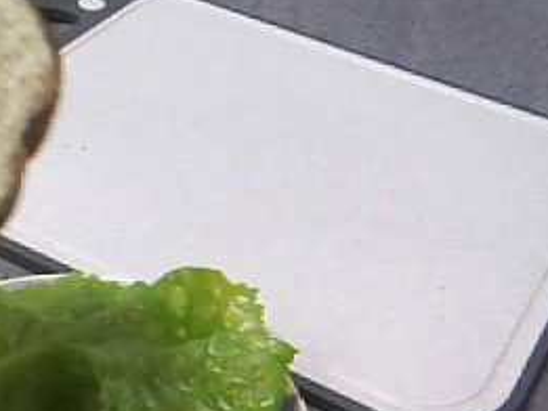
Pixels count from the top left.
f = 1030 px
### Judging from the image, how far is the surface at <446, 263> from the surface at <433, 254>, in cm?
0.8 centimetres

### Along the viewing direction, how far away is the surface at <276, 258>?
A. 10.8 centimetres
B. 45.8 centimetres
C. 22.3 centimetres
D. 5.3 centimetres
B.

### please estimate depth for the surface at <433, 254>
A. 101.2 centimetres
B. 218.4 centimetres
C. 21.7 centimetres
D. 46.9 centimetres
D.

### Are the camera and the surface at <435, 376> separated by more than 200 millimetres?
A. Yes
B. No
A.

